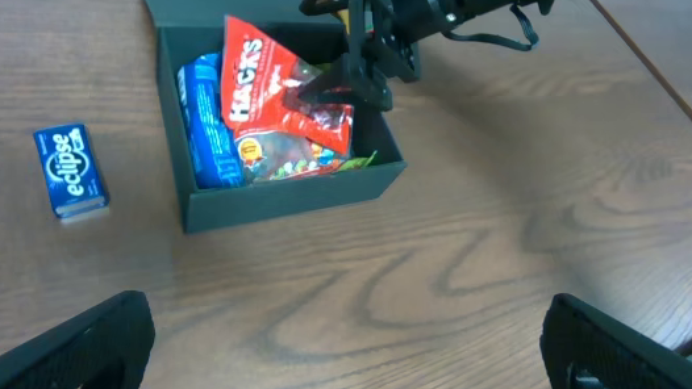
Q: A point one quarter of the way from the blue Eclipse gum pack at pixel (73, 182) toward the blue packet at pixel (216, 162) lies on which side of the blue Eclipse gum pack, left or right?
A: right
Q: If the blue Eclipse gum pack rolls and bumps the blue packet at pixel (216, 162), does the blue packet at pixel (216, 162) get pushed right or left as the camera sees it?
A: right
